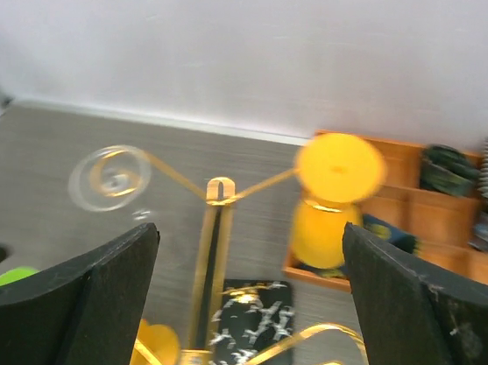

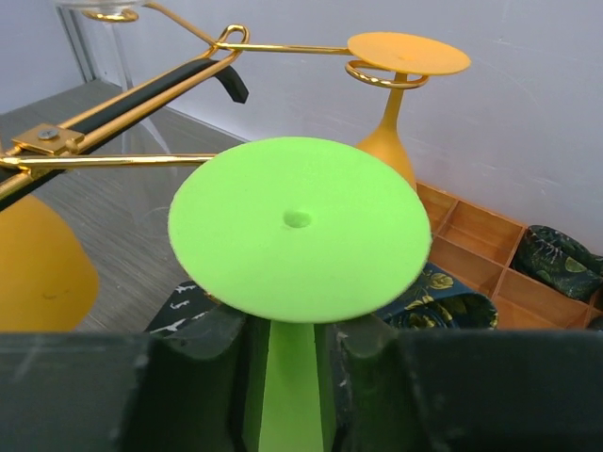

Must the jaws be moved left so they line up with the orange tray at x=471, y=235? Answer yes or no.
No.
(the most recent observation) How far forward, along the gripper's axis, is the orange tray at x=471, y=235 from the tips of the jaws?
23.0cm.
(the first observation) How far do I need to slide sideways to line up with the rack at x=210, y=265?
3.4cm left.
